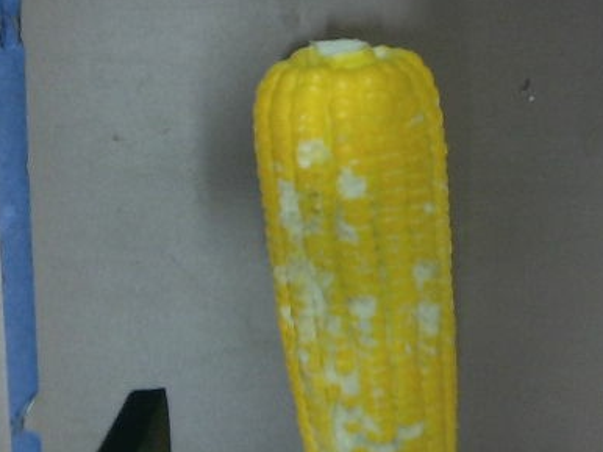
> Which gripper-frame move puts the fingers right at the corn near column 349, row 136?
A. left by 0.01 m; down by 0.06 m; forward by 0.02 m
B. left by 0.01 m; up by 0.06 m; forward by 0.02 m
B
